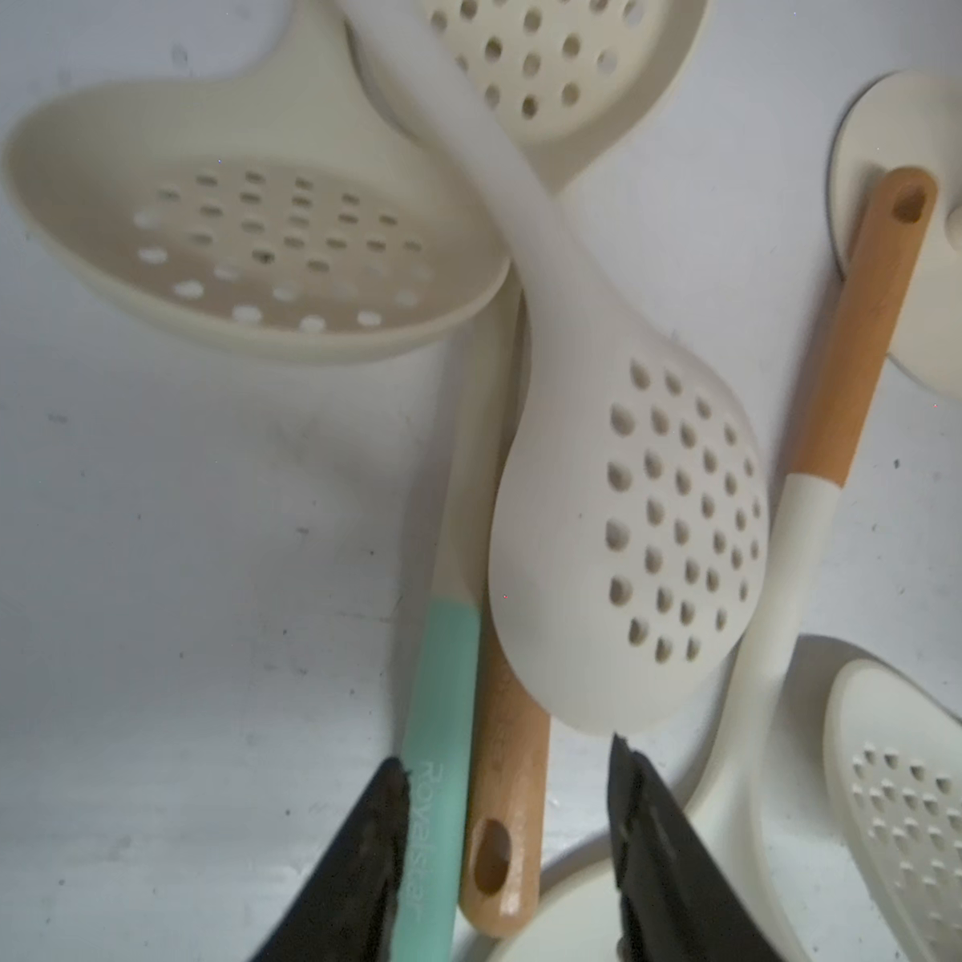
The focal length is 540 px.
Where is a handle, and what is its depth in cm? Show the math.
Location: (506, 806)
Endpoints: (471, 776), (545, 783)
Span in the image = sqrt((545 - 471)**2 + (783 - 776)**2) = 74 px
Real span ~ 2.0 cm
Distance = focal length * real span / span in the image = 540 * 2.0 / 74 = 14.6 cm
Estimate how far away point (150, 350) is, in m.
0.143
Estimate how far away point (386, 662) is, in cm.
15.4
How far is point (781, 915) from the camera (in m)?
0.152
